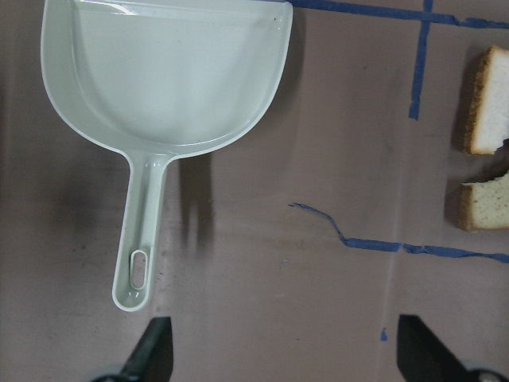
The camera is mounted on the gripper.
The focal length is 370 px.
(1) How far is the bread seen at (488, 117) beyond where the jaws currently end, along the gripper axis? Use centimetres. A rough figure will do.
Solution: About 22 cm along the axis.
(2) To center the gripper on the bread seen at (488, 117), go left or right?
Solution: Right, I think.
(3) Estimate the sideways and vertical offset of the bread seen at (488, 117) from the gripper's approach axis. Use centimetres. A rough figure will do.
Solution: Move the gripper 22 cm to the right and 11 cm up.
